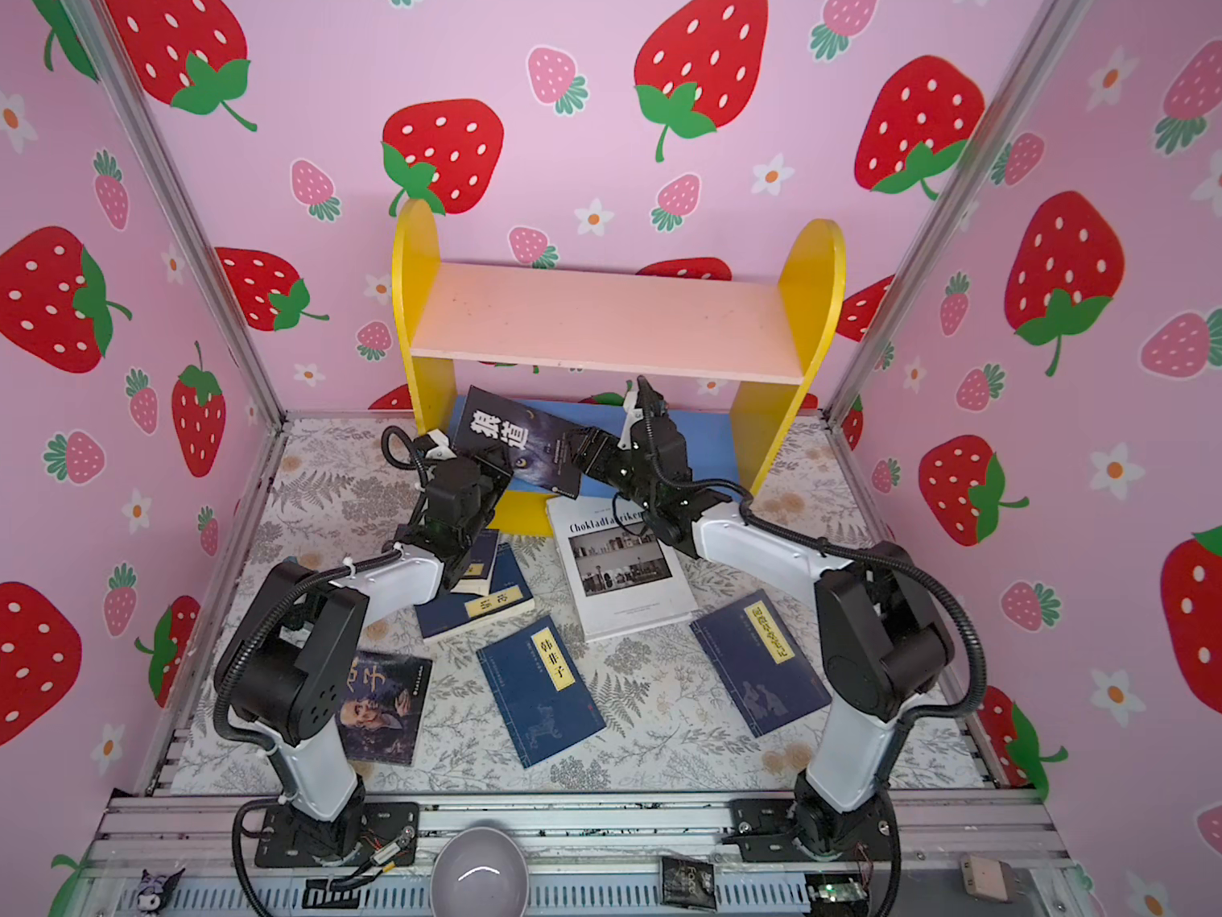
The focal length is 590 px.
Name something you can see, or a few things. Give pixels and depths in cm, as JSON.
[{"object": "yellow wooden bookshelf", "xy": [447, 315], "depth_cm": 79.3}, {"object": "navy book right side", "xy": [748, 644], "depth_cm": 90.6}]
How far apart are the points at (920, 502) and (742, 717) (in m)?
0.495
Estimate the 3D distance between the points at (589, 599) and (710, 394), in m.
0.562
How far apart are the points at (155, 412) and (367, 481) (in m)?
0.373
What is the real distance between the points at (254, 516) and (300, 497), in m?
0.094
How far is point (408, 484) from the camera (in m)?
1.130
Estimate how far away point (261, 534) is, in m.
1.057
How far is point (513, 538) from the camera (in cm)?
104.9
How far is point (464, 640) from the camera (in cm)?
92.9
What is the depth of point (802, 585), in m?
0.554
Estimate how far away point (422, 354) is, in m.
0.753
